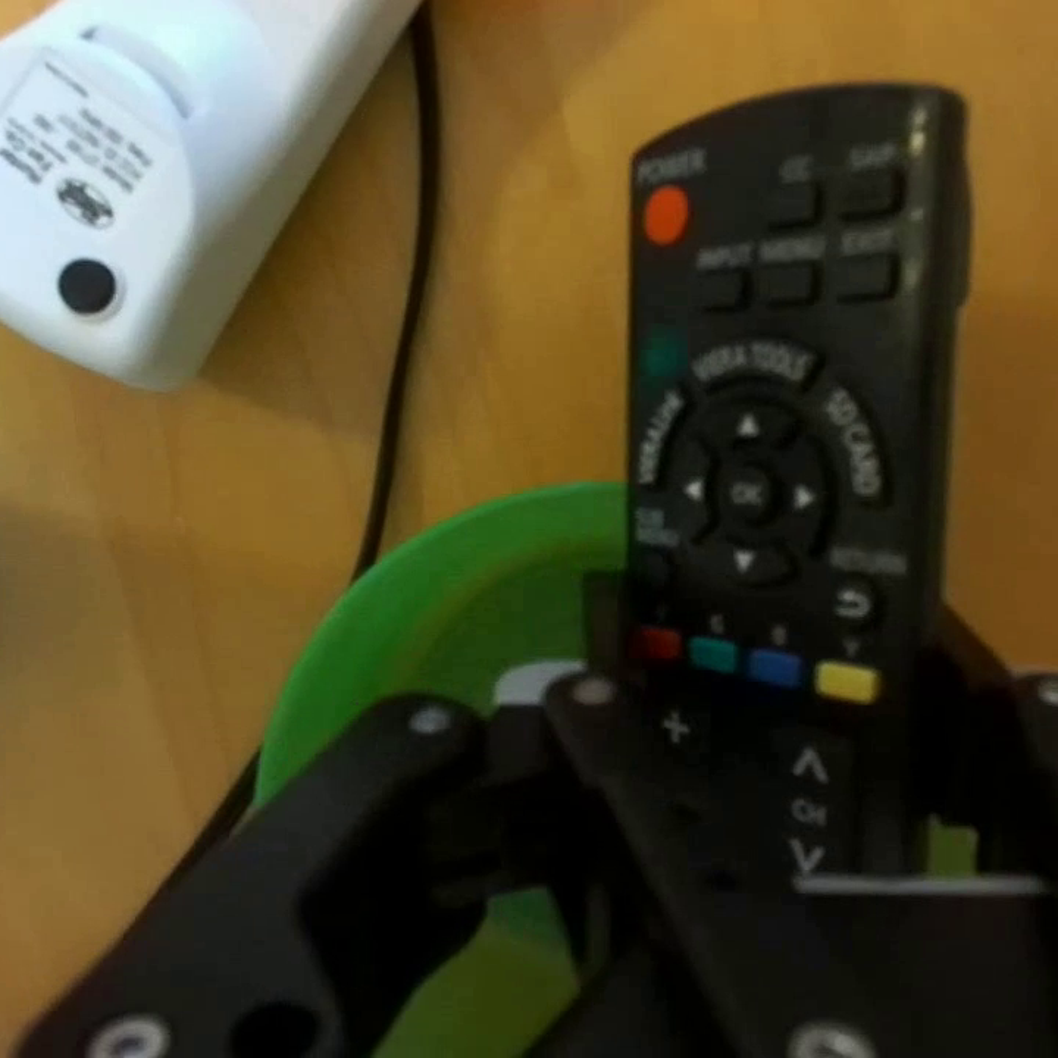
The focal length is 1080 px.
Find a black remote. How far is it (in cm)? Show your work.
Location: (798, 196)
Edges: (793, 688), (802, 92)
Apparent size = √((802 - 793)² + (688 - 92)²) = 596 px
Actual size ≈ 7.7 cm
Distance = focal length × actual size / apparent size = 1080 × 7.7 / 596 = 14.0 cm
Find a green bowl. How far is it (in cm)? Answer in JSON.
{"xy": [465, 607], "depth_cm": 22.1}
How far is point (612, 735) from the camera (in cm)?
11.7
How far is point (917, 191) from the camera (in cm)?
12.9
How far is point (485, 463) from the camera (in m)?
0.223
